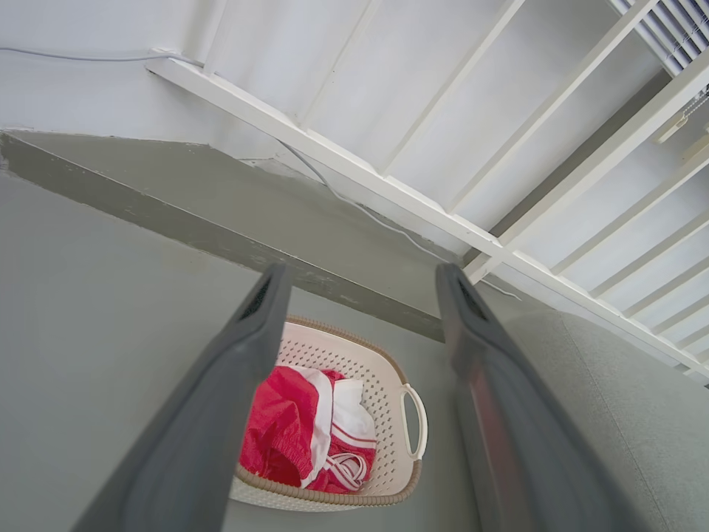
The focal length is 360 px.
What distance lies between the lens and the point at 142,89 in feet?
2.083

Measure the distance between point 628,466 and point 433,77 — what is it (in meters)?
0.877

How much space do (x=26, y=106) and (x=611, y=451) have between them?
3.338ft

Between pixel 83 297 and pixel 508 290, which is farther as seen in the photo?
pixel 508 290

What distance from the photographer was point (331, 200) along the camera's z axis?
1.003m

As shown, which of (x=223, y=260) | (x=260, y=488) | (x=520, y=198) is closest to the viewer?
(x=260, y=488)

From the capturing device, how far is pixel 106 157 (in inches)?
25.13

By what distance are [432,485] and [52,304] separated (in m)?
0.691

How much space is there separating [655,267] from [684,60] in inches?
25.11

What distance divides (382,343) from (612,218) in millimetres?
837

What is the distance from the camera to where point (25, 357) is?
44.7cm

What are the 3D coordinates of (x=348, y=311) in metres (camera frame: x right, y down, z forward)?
(-0.013, 0.106, 0.850)

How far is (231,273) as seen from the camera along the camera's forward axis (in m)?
0.728

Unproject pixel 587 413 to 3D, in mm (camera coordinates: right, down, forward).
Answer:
(350, 222, 541)

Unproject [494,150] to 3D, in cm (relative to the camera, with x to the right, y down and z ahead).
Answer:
(40.7, -33.8, 103.7)

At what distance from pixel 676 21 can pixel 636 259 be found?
648mm

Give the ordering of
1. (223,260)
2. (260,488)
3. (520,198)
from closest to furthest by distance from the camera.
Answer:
(260,488) < (223,260) < (520,198)

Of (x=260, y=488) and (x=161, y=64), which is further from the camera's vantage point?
(x=161, y=64)

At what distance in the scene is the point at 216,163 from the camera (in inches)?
32.06

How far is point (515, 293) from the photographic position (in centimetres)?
129.9

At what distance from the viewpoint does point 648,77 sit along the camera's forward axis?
2.846ft

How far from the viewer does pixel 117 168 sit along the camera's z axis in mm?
636
